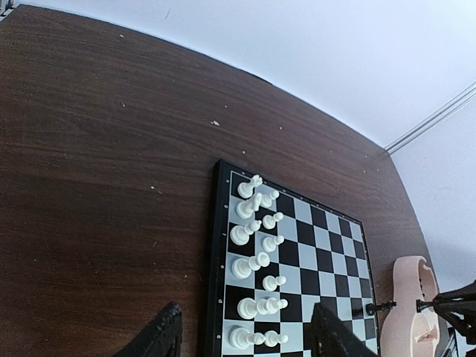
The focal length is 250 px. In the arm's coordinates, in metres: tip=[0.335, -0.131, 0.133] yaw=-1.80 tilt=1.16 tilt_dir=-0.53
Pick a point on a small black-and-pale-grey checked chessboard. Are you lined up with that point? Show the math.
Small black-and-pale-grey checked chessboard: at (321, 258)
Spot straight below the gripper: (163, 326)
Offset right in the image ≈ 0.184 m
Offset up in the image ≈ 0.093 m
Image right, in the arm's axes = (cos(yaw), sin(yaw)) = (cos(-1.80), sin(-1.80)) = (-0.227, -0.974)
Image up, in the arm's axes = (-sin(yaw), cos(yaw)) = (0.974, -0.227)
Move = offset right × image right + offset up × image up = 0.184 × (-0.227, -0.974) + 0.093 × (0.974, -0.227) = (0.049, -0.200) m
New position = tip + move = (0.335, -0.131) + (0.049, -0.200) = (0.384, -0.331) m
Distance to move = √(0.049² + (-0.200)²) = 0.206 m
Lined up (within 0.02 m)? 0.206 ≥ 0.02, so no
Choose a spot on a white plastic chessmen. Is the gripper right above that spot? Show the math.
White plastic chessmen: at (242, 267)
Spot straight below the gripper: (163, 326)
Offset right in the image ≈ 0.061 m
Offset up in the image ≈ 0.060 m
Image right, in the arm's axes = (cos(yaw), sin(yaw)) = (cos(-1.80), sin(-1.80)) = (-0.227, -0.974)
Image up, in the arm's axes = (-sin(yaw), cos(yaw)) = (0.974, -0.227)
Move = offset right × image right + offset up × image up = 0.061 × (-0.227, -0.974) + 0.060 × (0.974, -0.227) = (0.045, -0.073) m
New position = tip + move = (0.335, -0.131) + (0.045, -0.073) = (0.380, -0.204) m
Distance to move = √(0.045² + (-0.073)²) = 0.086 m
Lined up (within 0.02 m)? 0.086 ≥ 0.02, so no
